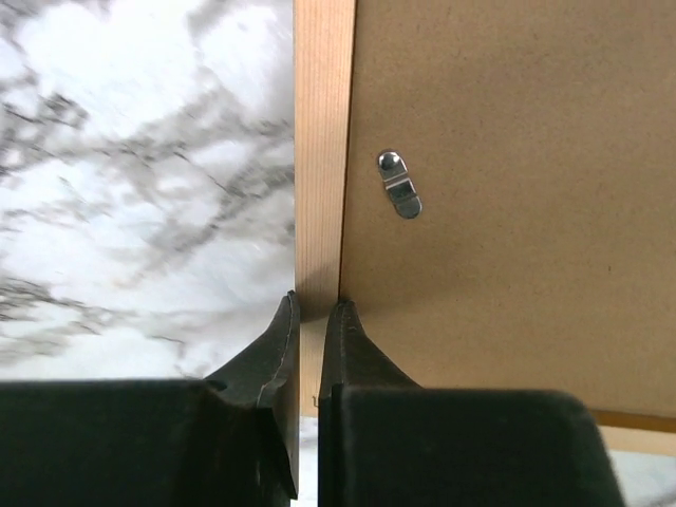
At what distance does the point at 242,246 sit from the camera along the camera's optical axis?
6.30 inches

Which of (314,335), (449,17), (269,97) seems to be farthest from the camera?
(314,335)

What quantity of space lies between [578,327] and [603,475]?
0.14 meters

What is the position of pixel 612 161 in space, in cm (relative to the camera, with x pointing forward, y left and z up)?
(12.0, -7.9, 2.9)

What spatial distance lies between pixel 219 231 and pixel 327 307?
0.168 feet

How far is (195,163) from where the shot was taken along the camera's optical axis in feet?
0.47

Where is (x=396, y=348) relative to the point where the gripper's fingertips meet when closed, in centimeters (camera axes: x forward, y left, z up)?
(1.2, -2.8, -1.6)

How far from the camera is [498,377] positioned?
164 mm

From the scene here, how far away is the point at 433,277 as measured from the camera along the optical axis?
5.65 inches

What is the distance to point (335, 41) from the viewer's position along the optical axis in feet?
0.34

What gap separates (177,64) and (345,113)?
5.7cm

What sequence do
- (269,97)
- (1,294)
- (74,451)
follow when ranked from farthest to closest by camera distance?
(1,294) → (269,97) → (74,451)

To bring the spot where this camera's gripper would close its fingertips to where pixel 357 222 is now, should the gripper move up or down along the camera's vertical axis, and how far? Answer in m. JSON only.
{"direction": "up", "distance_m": 0.030}

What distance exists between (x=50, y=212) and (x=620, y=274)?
0.21 meters

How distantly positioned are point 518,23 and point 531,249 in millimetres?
67

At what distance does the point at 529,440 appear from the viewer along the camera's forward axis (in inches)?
1.23

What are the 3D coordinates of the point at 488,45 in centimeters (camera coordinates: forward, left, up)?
(10.8, -3.9, 5.6)

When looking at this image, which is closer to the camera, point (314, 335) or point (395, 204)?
point (395, 204)

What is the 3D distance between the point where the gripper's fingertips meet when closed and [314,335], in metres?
0.01

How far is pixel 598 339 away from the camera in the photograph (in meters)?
0.15

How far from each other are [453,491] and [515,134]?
0.11 m

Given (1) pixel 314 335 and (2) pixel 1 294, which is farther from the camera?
(2) pixel 1 294

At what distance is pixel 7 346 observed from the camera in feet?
0.67

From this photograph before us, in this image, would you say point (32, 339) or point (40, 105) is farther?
point (32, 339)

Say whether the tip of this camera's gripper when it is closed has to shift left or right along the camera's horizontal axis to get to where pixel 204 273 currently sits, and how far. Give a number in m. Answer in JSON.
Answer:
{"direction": "left", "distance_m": 0.049}

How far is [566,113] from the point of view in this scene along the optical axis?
11.5 centimetres

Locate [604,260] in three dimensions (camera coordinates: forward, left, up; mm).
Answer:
(133, -86, -1)
